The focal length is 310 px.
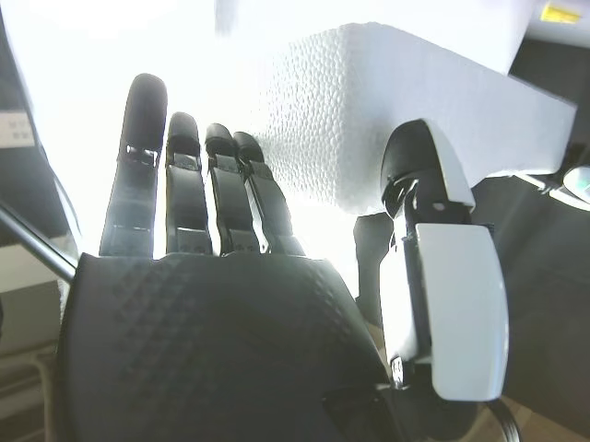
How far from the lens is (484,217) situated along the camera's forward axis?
97.3 centimetres
